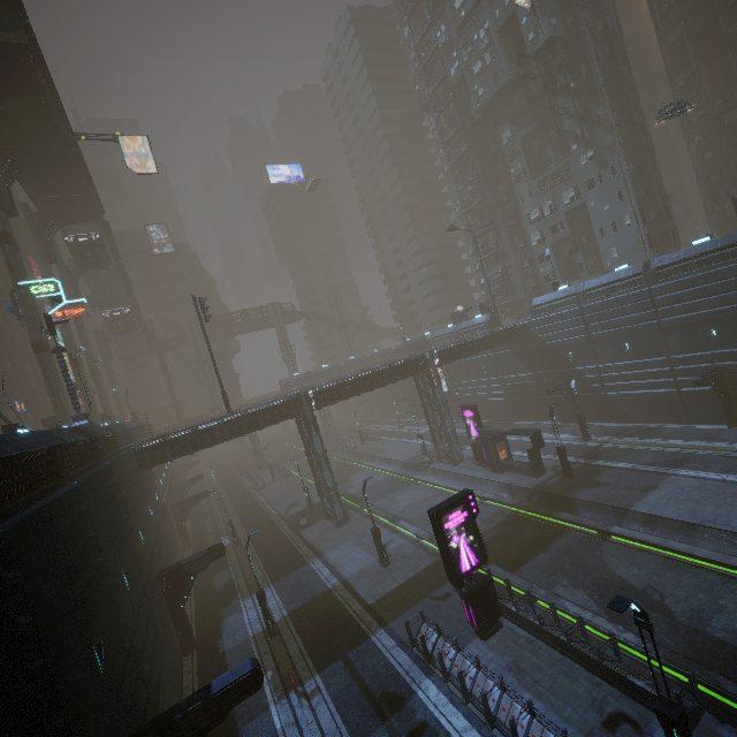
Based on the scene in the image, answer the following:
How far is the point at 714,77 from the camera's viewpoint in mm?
52938

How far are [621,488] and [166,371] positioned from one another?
6392cm

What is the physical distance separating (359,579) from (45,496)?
58.7ft

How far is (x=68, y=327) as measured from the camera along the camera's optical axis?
40.1 m

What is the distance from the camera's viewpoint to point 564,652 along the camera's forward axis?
14023mm

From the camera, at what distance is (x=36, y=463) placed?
11.2m

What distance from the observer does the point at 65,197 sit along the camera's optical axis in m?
38.1

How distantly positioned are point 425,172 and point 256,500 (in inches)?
2800

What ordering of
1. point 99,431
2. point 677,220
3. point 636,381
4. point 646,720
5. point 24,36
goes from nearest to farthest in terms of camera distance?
point 646,720 < point 99,431 < point 24,36 < point 636,381 < point 677,220

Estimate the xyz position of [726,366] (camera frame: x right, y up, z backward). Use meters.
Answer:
(26.85, 0.13, -27.67)

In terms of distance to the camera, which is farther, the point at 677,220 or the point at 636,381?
the point at 677,220

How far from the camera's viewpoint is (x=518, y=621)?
16.0 m

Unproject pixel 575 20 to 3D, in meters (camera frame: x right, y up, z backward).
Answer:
(23.49, 39.58, -41.88)

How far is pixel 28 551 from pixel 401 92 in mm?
95241

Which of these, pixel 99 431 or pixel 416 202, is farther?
pixel 416 202

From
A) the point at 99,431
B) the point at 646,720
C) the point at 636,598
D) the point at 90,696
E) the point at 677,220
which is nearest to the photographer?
the point at 90,696

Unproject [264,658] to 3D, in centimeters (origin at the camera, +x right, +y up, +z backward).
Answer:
(-532, -1479, -1881)

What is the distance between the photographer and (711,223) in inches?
2184

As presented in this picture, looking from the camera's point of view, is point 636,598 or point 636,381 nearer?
point 636,598

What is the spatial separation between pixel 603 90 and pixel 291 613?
60235mm

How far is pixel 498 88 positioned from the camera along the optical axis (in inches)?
1917

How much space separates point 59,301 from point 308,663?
24.4m

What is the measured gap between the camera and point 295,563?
90.6ft
